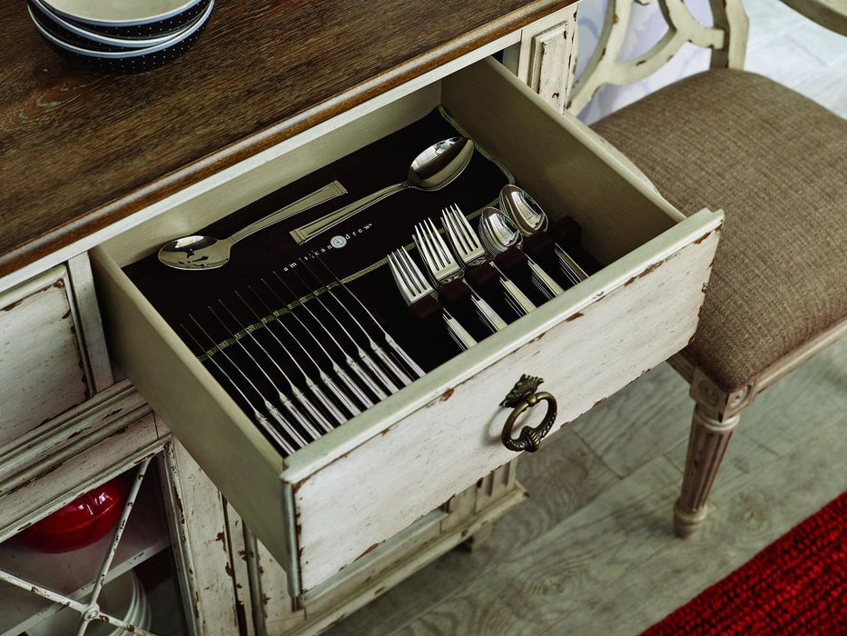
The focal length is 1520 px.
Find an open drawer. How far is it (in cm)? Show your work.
Pixel: (465, 387)
Endpoints: (192, 455), (705, 210)
Apparent size = √((705 − 192)² + (455 − 210)²) = 569 px
Actual size ≈ 51.7 cm
Distance from the camera = focal length × actual size / apparent size = 1520 × 51.7 / 569 = 138.1 cm
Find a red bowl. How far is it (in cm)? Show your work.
Pixel: (79, 520)
Endpoints: (28, 547), (128, 492)
Apparent size = √((128 − 28)² + (547 − 492)²) = 114 px
Actual size ≈ 12.2 cm
Distance from the camera = focal length × actual size / apparent size = 1520 × 12.2 / 114 = 162.7 cm
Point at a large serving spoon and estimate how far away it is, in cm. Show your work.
Pixel: (221, 248)
Endpoints: (166, 264), (346, 188)
Apparent size = √((346 − 166)² + (264 − 188)²) = 195 px
Actual size ≈ 19.5 cm
Distance from the camera = focal length × actual size / apparent size = 1520 × 19.5 / 195 = 152.0 cm
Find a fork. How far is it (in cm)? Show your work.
Pixel: (479, 255)
Endpoints: (441, 210), (527, 313)
Apparent size = √((527 − 441)² + (313 − 210)²) = 134 px
Actual size ≈ 13.5 cm
Distance from the camera = focal length × actual size / apparent size = 1520 × 13.5 / 134 = 153.1 cm
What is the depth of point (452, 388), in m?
1.300
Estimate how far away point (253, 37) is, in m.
1.445
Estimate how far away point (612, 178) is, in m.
1.469
